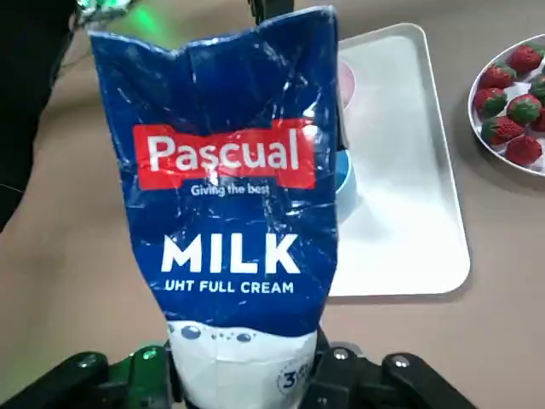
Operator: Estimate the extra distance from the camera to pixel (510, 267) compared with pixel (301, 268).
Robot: 238 millimeters
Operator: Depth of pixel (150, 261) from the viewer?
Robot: 102 millimeters
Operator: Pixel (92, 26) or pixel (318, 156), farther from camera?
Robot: Pixel (92, 26)
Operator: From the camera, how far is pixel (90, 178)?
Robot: 637 millimeters
